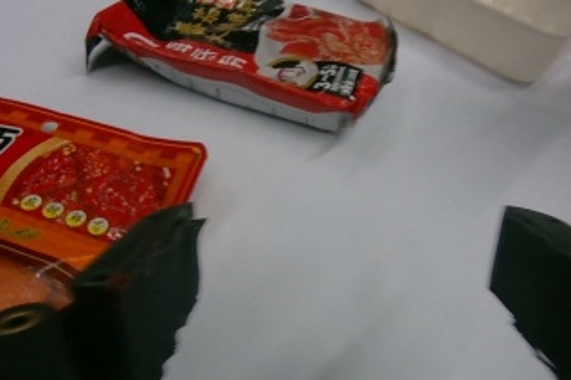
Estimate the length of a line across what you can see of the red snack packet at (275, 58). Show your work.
Physical span: about 18.9 cm
Edge pixels: (94, 19), (384, 82)
Span in pixels = sqrt((384 - 94)^2 + (82 - 19)^2) = 297 px
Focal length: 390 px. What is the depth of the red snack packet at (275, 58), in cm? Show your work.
Distance from the camera = focal length * physical span / span in pixels = 390 * 18.9 / 297 = 24.8 cm
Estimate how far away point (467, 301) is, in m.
0.195
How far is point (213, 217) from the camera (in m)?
0.203
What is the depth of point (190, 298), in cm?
8.8
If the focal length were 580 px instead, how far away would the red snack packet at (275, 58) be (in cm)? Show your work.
Distance from the camera = focal length * physical span / span in pixels = 580 * 18.9 / 297 = 36.9 cm
